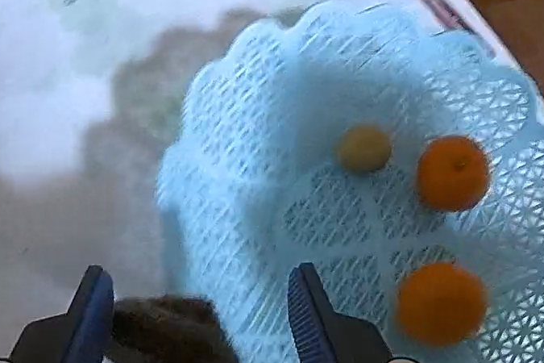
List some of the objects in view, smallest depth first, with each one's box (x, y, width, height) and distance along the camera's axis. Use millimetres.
1. orange fruit: [396, 262, 92, 85]; 186 mm
2. orange fruit: [417, 136, 73, 75]; 217 mm
3. small yellow-green fruit: [336, 123, 56, 51]; 232 mm

